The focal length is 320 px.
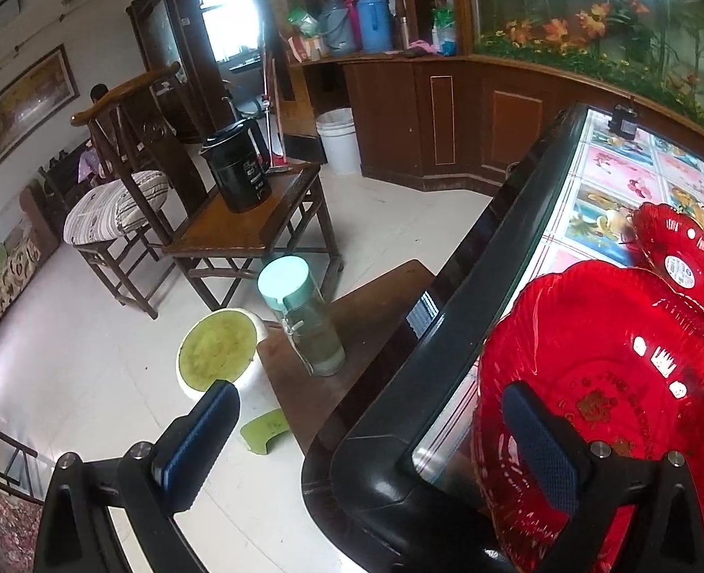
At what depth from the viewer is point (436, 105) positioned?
125.8 centimetres

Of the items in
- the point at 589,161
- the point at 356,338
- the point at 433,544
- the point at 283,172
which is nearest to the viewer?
the point at 433,544

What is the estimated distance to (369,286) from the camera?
58.8cm

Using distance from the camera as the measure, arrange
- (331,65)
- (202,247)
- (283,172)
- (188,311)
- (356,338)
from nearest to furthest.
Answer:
(356,338) < (202,247) < (283,172) < (188,311) < (331,65)

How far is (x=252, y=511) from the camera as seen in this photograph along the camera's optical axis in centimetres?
72.0

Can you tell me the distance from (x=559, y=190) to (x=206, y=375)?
74.1cm

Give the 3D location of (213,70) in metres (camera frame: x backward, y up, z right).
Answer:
(-2.582, 2.331, -1.542)

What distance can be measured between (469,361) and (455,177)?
1537 millimetres

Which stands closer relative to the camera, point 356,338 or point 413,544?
point 413,544

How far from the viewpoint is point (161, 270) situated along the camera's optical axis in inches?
62.70

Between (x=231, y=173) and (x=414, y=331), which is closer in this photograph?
(x=414, y=331)

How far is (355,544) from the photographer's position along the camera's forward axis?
0.428 ft

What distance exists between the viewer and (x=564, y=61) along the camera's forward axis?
2.636 feet

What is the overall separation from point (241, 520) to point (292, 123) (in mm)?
2172

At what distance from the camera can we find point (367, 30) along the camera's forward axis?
115.6 centimetres

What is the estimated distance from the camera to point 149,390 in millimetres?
1074

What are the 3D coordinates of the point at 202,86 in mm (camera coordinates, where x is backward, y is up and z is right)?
(-2582, 2112, -1622)

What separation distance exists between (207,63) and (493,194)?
3.161 metres

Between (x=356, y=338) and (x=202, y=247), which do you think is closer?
(x=356, y=338)

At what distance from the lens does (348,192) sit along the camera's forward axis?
1.717 meters

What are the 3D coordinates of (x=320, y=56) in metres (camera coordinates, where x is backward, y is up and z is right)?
(-1.394, 1.267, -0.196)

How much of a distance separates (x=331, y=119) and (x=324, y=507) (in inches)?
76.47

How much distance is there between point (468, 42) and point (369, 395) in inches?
58.82
